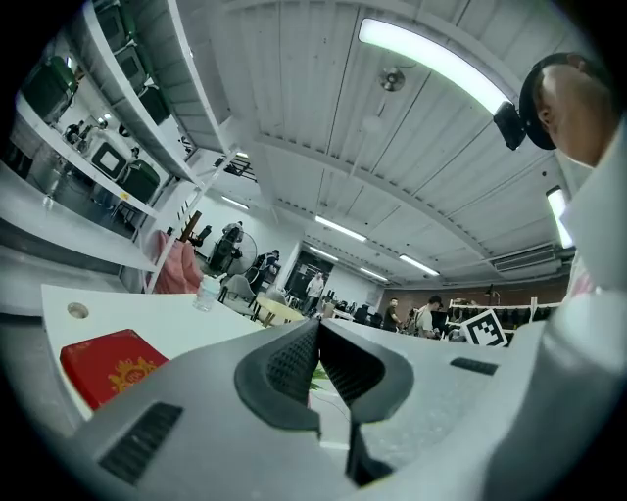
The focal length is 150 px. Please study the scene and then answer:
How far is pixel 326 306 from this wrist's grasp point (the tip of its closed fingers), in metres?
3.969

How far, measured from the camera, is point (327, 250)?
15.479 feet

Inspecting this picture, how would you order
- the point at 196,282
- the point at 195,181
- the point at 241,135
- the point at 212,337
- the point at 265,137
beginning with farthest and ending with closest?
the point at 265,137
the point at 241,135
the point at 196,282
the point at 195,181
the point at 212,337

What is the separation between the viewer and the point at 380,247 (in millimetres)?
3902

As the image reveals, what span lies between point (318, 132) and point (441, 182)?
1.764 meters

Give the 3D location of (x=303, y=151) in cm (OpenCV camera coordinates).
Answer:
(-19.2, -142.6, 194.6)

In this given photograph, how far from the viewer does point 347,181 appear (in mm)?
2300

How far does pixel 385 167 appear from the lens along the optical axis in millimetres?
1780

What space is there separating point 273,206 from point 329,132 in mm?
2763

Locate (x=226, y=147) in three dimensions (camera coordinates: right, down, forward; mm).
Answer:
(-838, -947, 1106)

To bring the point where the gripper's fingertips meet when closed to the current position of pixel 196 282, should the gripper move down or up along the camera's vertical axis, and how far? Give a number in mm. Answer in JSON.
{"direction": "down", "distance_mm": 363}

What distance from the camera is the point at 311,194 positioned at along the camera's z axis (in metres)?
3.118

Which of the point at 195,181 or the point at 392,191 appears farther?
the point at 392,191

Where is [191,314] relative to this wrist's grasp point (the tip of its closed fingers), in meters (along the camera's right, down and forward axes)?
(-0.505, 0.213, 0.348)

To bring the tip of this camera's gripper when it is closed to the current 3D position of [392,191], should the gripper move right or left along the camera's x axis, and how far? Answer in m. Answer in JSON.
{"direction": "right", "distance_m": 1.079}

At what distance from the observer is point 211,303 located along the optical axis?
1.831 feet

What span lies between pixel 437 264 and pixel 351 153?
361.0cm

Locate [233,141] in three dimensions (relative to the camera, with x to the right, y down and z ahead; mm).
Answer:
(-1171, -1516, 1672)

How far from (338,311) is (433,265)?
2928 mm

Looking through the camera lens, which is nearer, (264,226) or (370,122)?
(370,122)

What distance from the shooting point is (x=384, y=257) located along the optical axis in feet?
13.997

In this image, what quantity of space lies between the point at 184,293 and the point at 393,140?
107.12 inches

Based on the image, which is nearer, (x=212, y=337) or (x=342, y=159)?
(x=212, y=337)

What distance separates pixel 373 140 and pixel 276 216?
3.482m

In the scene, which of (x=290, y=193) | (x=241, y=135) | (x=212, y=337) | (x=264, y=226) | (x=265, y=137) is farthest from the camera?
(x=264, y=226)

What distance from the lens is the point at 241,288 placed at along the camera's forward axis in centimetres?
193.0

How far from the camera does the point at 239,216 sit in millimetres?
4434
